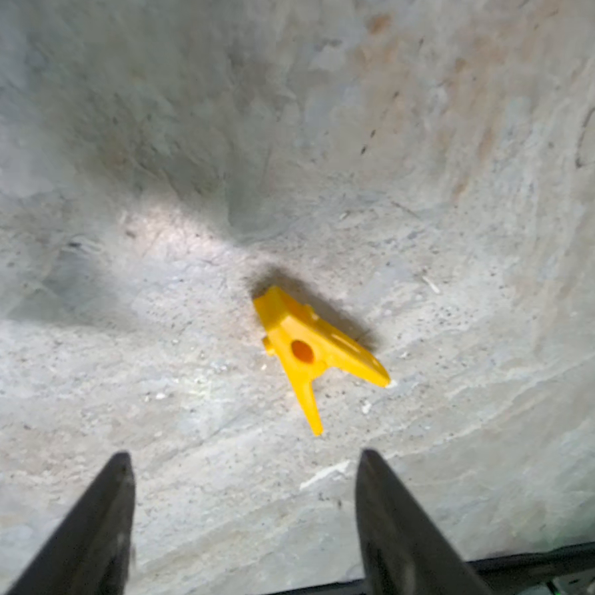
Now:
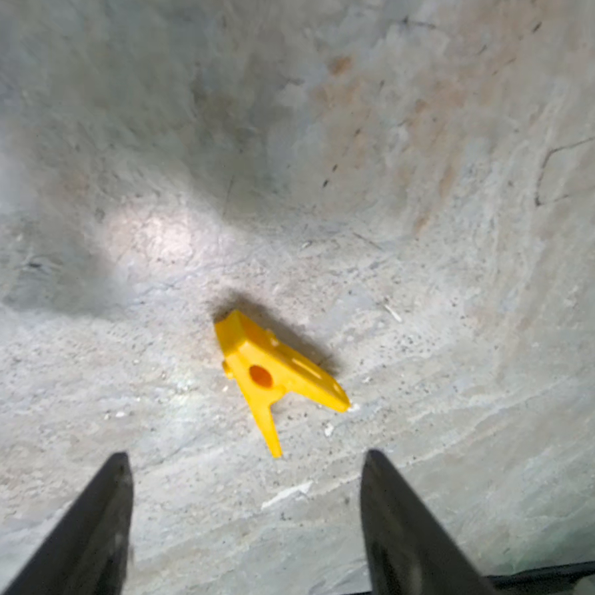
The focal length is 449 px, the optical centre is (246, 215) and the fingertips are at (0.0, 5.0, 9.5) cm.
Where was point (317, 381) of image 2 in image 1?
[357, 355]
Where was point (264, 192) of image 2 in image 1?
[301, 162]
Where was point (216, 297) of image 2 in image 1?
[254, 273]
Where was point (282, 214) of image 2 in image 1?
[320, 184]
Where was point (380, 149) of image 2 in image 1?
[419, 112]
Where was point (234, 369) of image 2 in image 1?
[276, 344]
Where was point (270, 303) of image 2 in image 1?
[307, 278]
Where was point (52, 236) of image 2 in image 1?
[90, 213]
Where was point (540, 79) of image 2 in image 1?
[582, 32]
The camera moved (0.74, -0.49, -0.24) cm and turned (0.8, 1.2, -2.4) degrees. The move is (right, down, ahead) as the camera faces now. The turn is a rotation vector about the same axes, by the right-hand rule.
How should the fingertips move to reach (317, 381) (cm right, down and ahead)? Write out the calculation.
Same point in image 1: (357, 355)
Lens distortion: small
Corrected for the turn = (357, 355) rotated by (-0.8, -1.2, 2.4) degrees = (341, 366)
Parallax in x = 341 - 317 = 24 px
Pixels from centre = 341 - 246 = 95 px
Depth = (focal length * move right - pixels from centre * move ahead) / parallax = (449 * 0.74 - 95 * (-0.24)) / 24 = (332.26 - (-22.8)) / 24 = 355.06 / 24 = 14.8 cm
Right of the camera: about 2.4 cm
Down from the camera: about 5.1 cm
From the fingertips = (right, down, depth) - fingertips = (2.4, 5.1, 14.8) - (0.0, 5.0, 9.5) = (2.4, 0.1, 5.3) cm
Between the fingers? no
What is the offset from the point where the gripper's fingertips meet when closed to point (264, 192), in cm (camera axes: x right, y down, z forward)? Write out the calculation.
Same point in image 1: (301, 162)
Lens distortion: small
Corrected for the turn = (301, 162) rotated by (-0.8, -1.2, 2.4) degrees = (293, 171)
Parallax in x = 293 - 264 = 29 px
Pixels from centre = 293 - 246 = 47 px
Depth = (focal length * move right - pixels from centre * move ahead) / parallax = (449 * 0.74 - 47 * (-0.24)) / 29 = (332.26 - (-11.28)) / 29 = 343.54 / 29 = 11.8 cm
Right of the camera = (x - centre x) * depth / focal length = (264 - 246) * 11.8 / 449 = 0.5 cm
Down from the camera = (y - centre y) * depth / focal length = (192 - 215) * 11.8 / 449 = -0.6 cm
From the fingertips = (right, down, depth) - fingertips = (0.5, -0.6, 11.8) - (0.0, 5.0, 9.5) = (0.5, -5.6, 2.3) cm
Between the fingers? no
